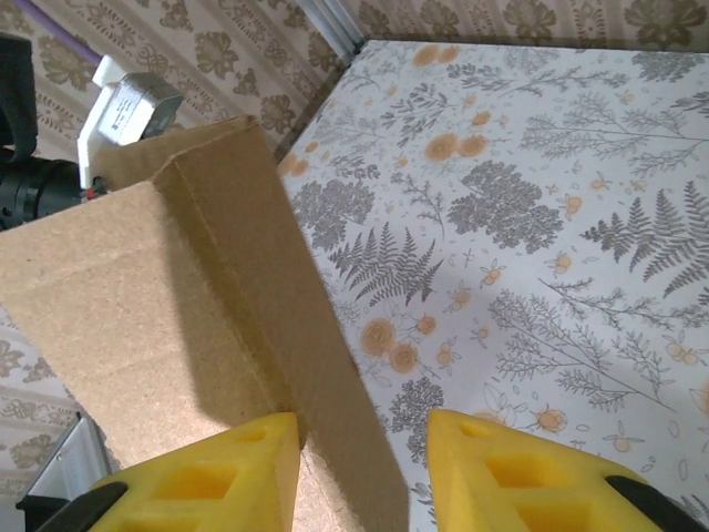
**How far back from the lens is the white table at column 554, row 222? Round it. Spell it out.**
Forty centimetres.

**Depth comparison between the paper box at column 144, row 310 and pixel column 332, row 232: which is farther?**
Pixel column 332, row 232.

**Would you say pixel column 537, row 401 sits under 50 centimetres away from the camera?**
Yes.

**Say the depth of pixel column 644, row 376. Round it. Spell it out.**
Thirty-one centimetres.

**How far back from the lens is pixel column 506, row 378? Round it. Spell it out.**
Thirty-six centimetres.

